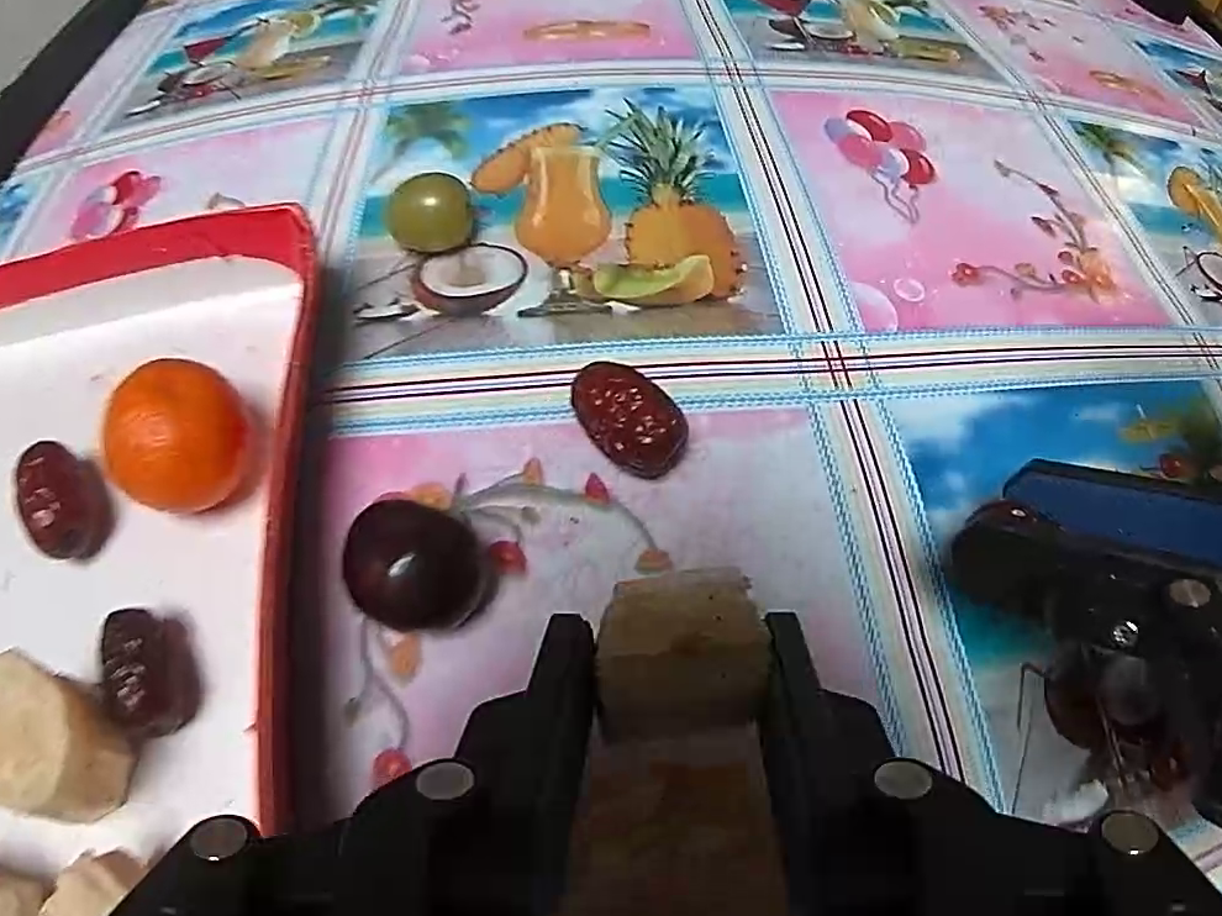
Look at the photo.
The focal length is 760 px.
If this photo were printed on thin paper and viewed through the back against a light, would the dark plum appear to the right or left of the date?
right
Does a band rising from the image's bottom edge touch the date before it touches the beige fruit chunk?
no
If the green fruit at column 428, row 212's image x-coordinate (increasing rightward) were mistakenly reported using the beige fruit chunk's, would the value be too large or too small?
too large
Does moving the beige fruit chunk a short way to the left in the image take it farther from the green fruit at column 428, row 212?
no
If the green fruit at column 428, row 212 and the dark plum were towed in a line straight toward the camera, would the dark plum be in front?
yes
If a scanner swept across the photo starting from its right edge, which would it reach first, the dark plum or the date?
the date
